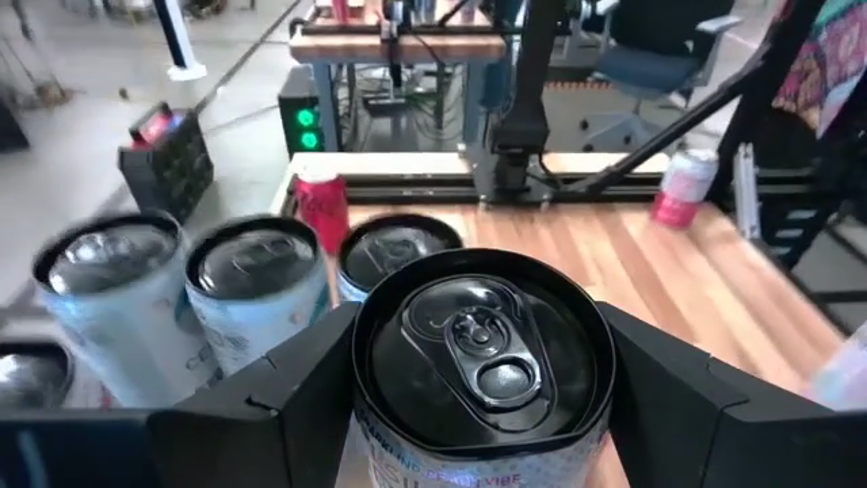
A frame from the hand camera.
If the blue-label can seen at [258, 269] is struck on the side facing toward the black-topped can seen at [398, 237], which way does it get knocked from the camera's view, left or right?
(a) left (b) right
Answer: (a) left
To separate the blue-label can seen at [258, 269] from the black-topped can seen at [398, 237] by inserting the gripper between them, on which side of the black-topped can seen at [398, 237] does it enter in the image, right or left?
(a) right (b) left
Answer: (b) left
